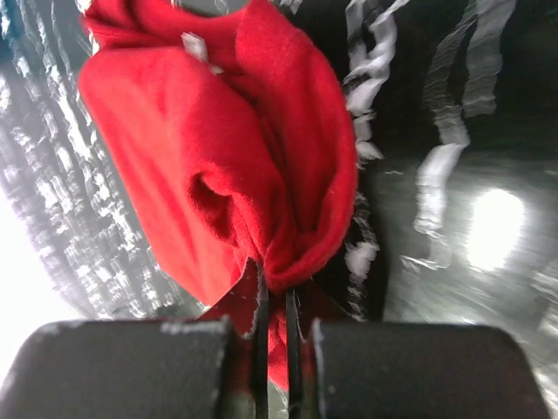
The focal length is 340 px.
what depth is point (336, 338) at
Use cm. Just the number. 3.3
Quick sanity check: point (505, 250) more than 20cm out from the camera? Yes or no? no
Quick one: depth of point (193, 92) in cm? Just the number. 14.1
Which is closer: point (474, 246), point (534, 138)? point (534, 138)
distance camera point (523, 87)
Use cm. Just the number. 12.5
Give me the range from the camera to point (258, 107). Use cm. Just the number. 15.0
